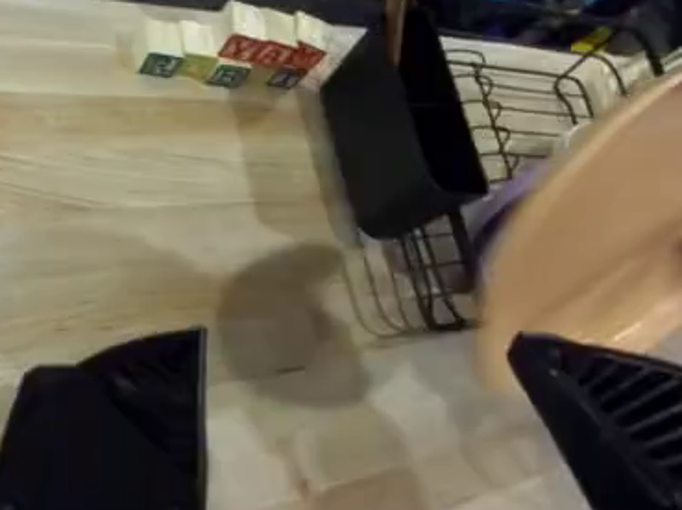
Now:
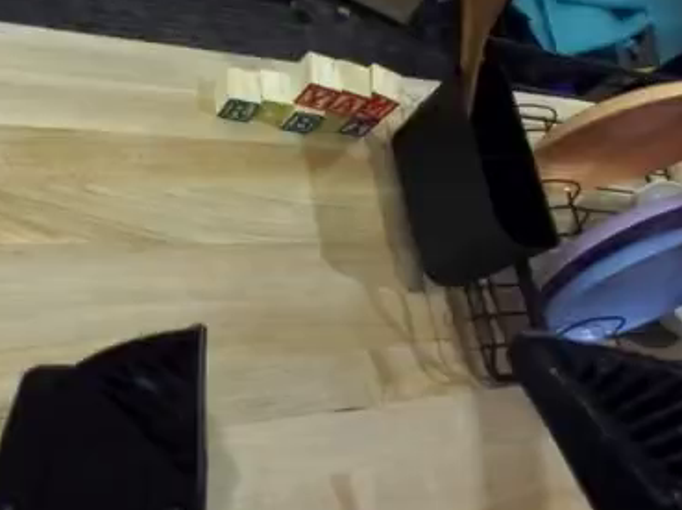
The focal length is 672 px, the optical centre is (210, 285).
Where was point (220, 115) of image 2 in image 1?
[141, 71]
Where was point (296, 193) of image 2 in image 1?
[225, 150]
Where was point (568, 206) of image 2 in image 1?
[498, 152]
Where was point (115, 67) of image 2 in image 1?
[25, 22]
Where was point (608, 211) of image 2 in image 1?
[538, 156]
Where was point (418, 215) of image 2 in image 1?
[350, 168]
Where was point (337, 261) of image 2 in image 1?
[270, 220]
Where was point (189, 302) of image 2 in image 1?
[119, 270]
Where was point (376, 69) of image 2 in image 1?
[301, 17]
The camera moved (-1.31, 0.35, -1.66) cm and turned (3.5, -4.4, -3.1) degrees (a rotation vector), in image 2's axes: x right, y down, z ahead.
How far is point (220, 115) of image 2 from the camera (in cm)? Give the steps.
Same point in image 1: (141, 71)
Lens distortion: small
Corrected for the turn = (141, 71) rotated by (-3.5, 4.4, 3.1) degrees = (204, 114)
Shift in x = 204 - 220 = -16 px
Pixels from centre = 204 - 210 = -6 px
Depth = (focal length * move right - pixels from centre * move ahead) / shift = (672 * (-1.31) - (-6) * (-1.66)) / (-16) = (-880.32 - 9.96) / (-16) = -890.28 / (-16) = 55.6 cm
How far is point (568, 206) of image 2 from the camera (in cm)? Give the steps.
Same point in image 1: (498, 152)
Lens distortion: small
Corrected for the turn = (498, 152) rotated by (-3.5, 4.4, 3.1) degrees = (564, 208)
Shift in x = 564 - 568 = -4 px, too small to triangulate
Depth by eye ~ 68.9 cm
